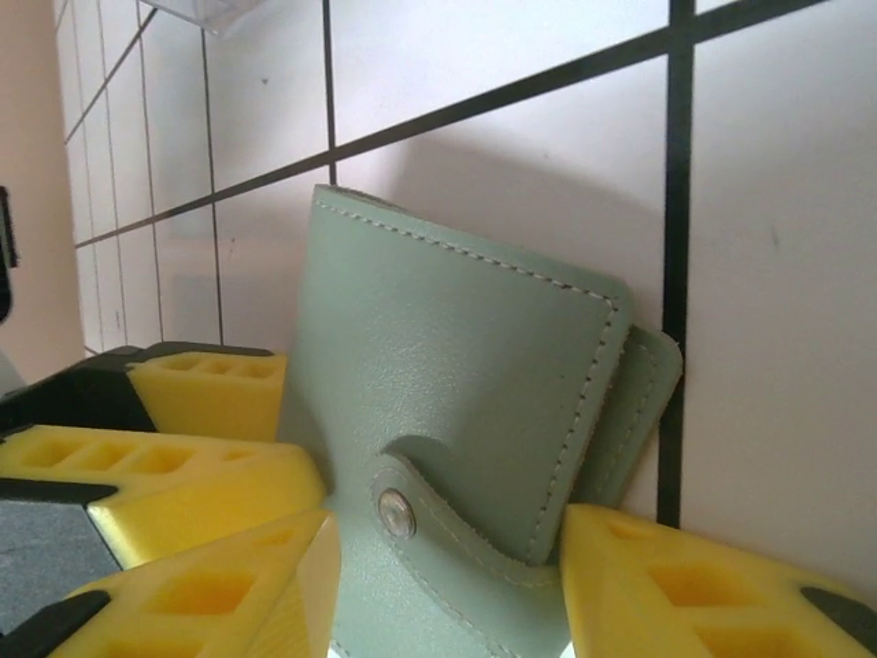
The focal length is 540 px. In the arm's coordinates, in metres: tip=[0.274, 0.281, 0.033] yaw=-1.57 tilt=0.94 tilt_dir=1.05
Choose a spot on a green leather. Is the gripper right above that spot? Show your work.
Green leather: pixel (452, 370)
Spot straight below the gripper: (451, 534)
Error right in the image ≈ -0.001 m
Error up in the image ≈ 0.028 m
Image right, in the arm's axes = (cos(yaw), sin(yaw)) = (cos(-1.57), sin(-1.57)) = (0.001, -1.000)
Image up, in the arm's axes = (-sin(yaw), cos(yaw)) = (1.000, 0.001)
Move = error right × image right + error up × image up = -0.001 × (0.001, -1.000) + 0.028 × (1.000, 0.001) = (0.028, 0.001) m
New position = tip + move = (0.274, 0.281) + (0.028, 0.001) = (0.302, 0.282) m
Distance to move = √(0.028² + 0.001²) = 0.028 m
Lined up (within 0.02 m)? 0.028 ≥ 0.02, so no
